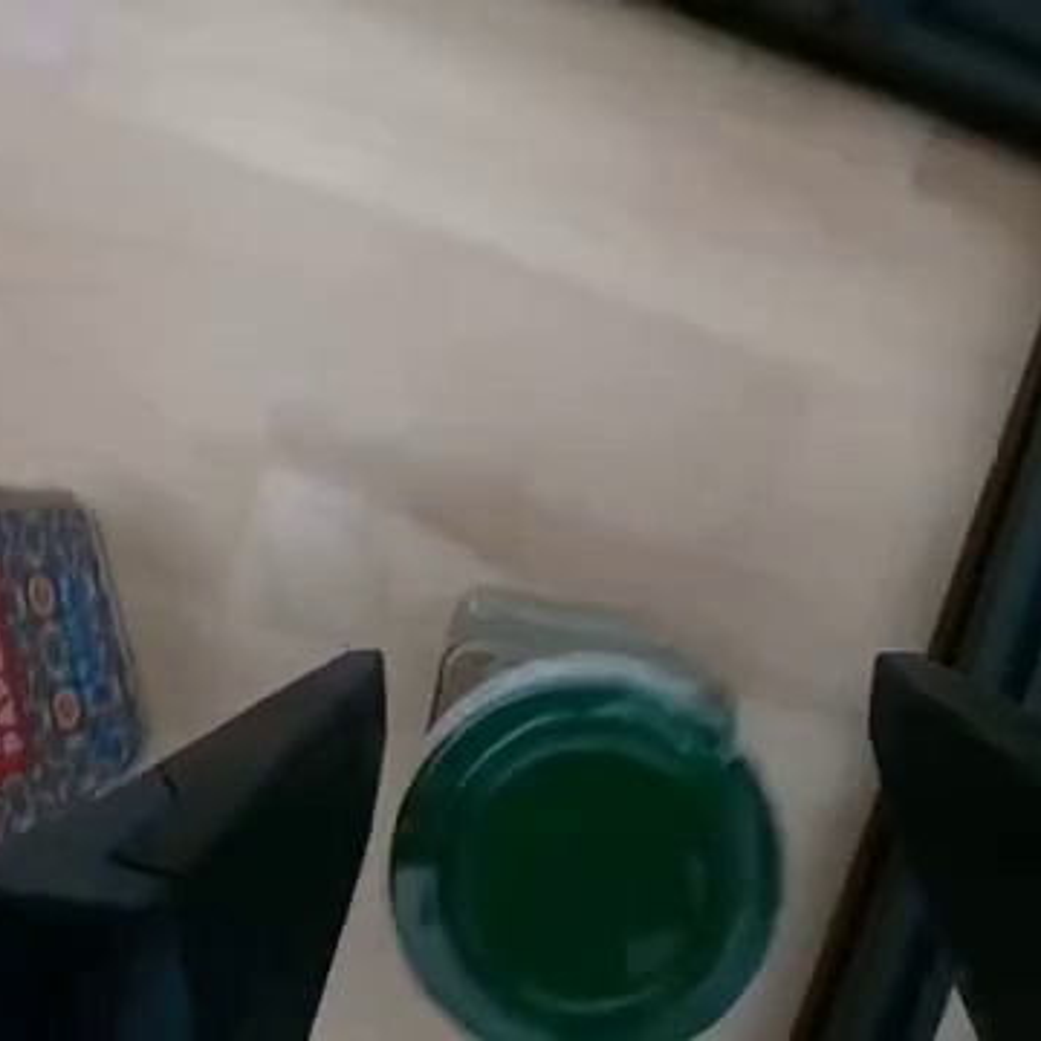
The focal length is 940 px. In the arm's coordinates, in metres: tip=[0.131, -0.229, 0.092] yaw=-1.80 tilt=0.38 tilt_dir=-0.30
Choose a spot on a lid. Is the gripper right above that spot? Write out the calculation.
Lid: at (582, 834)
Going straight down, the gripper lands at: (626, 681)
Error right in the image ~ -0.006 m
Error up in the image ~ -0.015 m
Image right, in the arm's axes = (cos(yaw), sin(yaw)) = (cos(-1.80), sin(-1.80)) = (-0.227, -0.974)
Image up, in the arm's axes = (-sin(yaw), cos(yaw)) = (0.974, -0.227)
Move = error right * image right + error up * image up = -0.006 * (-0.227, -0.974) + (-0.015) * (0.974, -0.227) = (-0.013, 0.009) m
Goal = tip + move = (0.131, -0.229) + (-0.013, 0.009) = (0.118, -0.220) m
Distance to move = sqrt((-0.013)**2 + 0.009**2) = 0.016 m
Lined up (within 0.02 m)? 0.016 < 0.02, so yes
